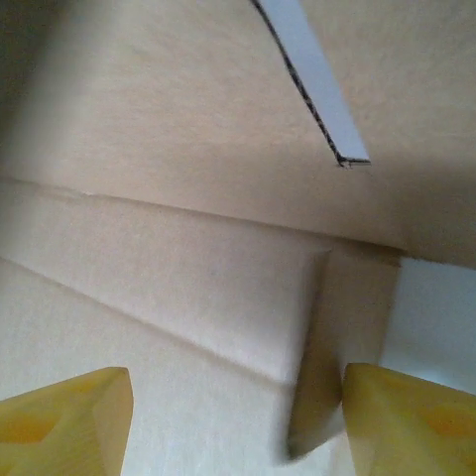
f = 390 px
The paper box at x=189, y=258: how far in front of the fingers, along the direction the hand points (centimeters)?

around 7 cm

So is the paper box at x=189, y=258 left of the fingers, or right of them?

left

